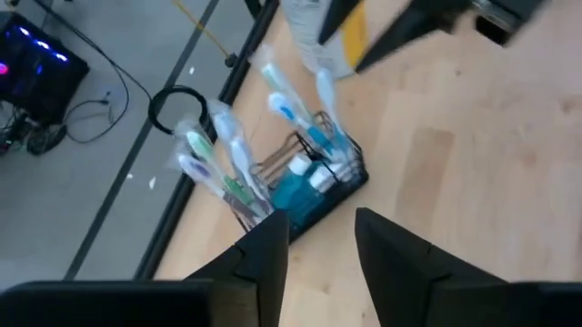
- Does the direction the gripper faces take it within 0.46 inches of the toothbrush at column 279, row 104? Write 1 for yes and 0 for no.
- 0
- Does the direction the gripper faces take it within 2 inches of the white cap at column 300, row 163? Write 1 for yes and 0 for no.
- 0
- how far forward along the gripper's pointing direction is the white cap at column 300, row 163 relative to the finger tips
Use a full sentence.
- In the gripper's forward direction, the gap from the tips to the white cap at column 300, row 163 measures 9.5 inches.
